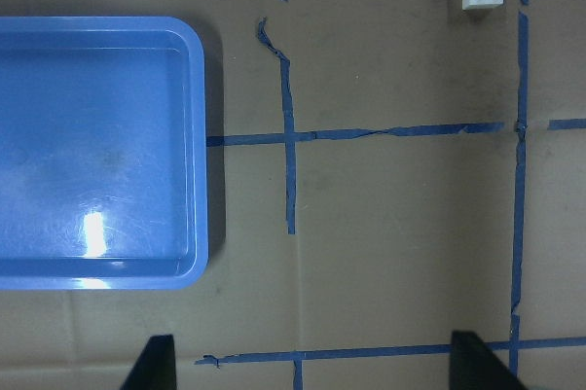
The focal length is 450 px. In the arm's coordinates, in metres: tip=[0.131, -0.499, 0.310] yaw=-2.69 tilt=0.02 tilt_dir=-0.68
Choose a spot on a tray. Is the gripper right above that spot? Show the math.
Tray: pixel (85, 190)
Spot straight below the gripper: (291, 211)
Offset right in the image ≈ -0.215 m
Offset up in the image ≈ 0.027 m
Image right, in the arm's axes = (cos(yaw), sin(yaw)) = (cos(-2.69), sin(-2.69)) = (-0.900, -0.436)
Image up, in the arm's axes = (-sin(yaw), cos(yaw)) = (0.436, -0.900)
Move = offset right × image right + offset up × image up = -0.215 × (-0.900, -0.436) + 0.027 × (0.436, -0.900) = (0.205, 0.069) m
Target = tip + move = (0.131, -0.499) + (0.205, 0.069) = (0.336, -0.430) m
Length of the move = √(0.205² + 0.069²) = 0.216 m
Lined up (within 0.02 m)? 0.216 ≥ 0.02, so no
